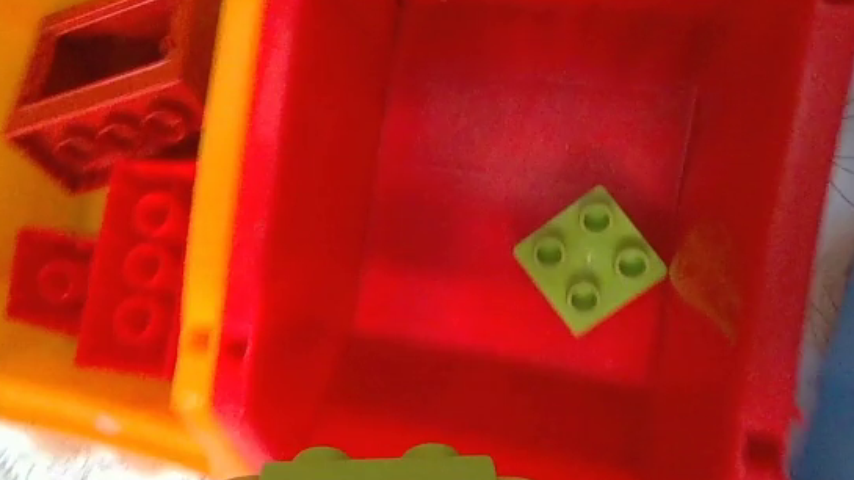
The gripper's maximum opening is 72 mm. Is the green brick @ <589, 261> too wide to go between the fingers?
no

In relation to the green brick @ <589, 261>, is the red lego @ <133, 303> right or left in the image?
left

